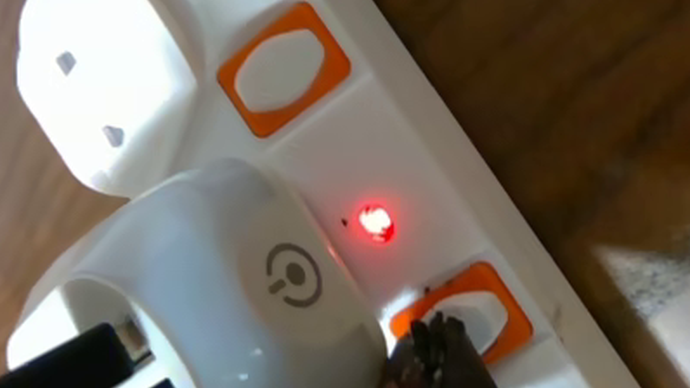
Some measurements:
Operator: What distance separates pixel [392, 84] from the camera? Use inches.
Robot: Its depth is about 3.8 in.
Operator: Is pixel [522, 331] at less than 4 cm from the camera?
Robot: no
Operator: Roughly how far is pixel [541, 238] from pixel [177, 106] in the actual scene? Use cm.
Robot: The distance is about 7.4 cm.
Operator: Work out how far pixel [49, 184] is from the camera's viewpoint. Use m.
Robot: Approximately 0.197 m.
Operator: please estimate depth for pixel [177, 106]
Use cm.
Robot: Pixel [177, 106] sits about 10.8 cm away.
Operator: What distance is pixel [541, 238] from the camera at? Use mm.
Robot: 108 mm from the camera.
